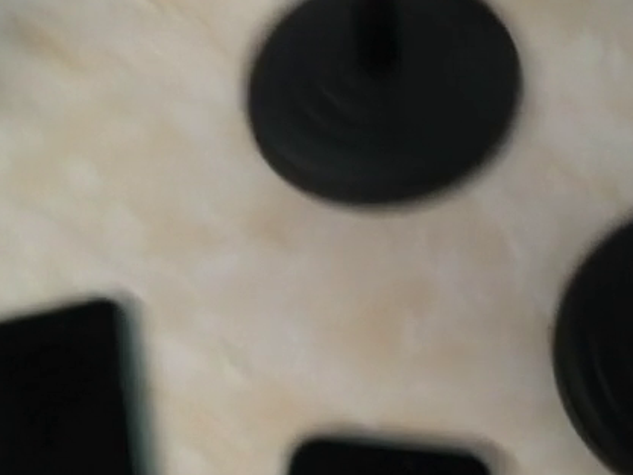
camera to pixel (459, 293) distance pls
Give it in inches.
Answer: 11.0 inches.
Verify: pixel (264, 472) has smaller depth from the camera than pixel (407, 15). Return a boolean.
Answer: True
Estimate the real-world distance between pixel (264, 472) and pixel (90, 380). Give it in inches.
Answer: 2.9 inches.
